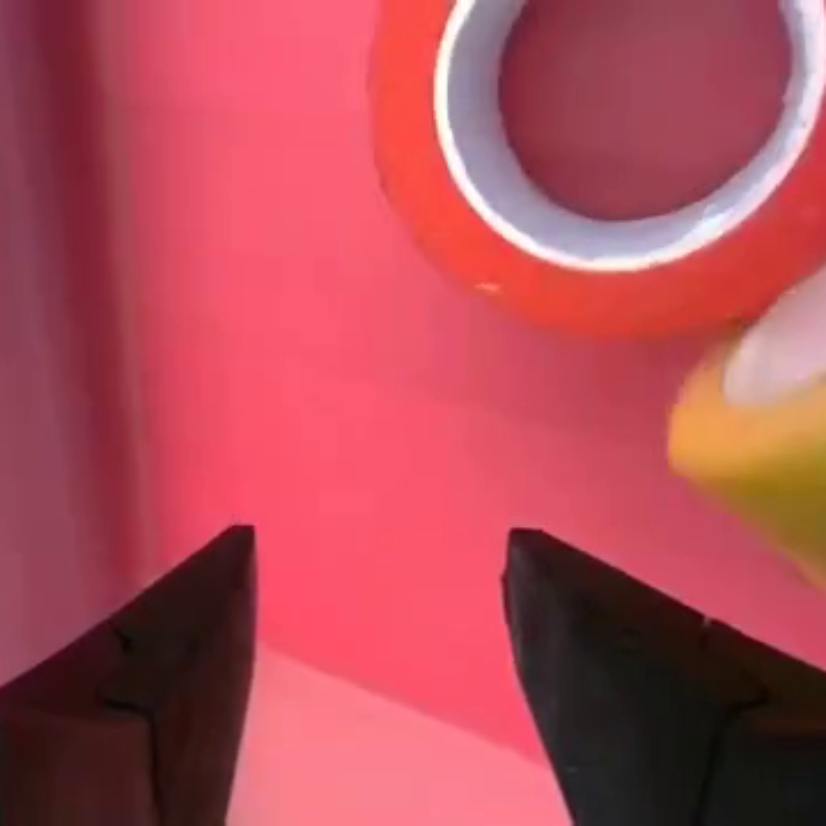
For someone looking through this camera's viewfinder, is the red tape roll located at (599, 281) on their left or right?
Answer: right
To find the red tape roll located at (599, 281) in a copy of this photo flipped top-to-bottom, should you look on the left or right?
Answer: right
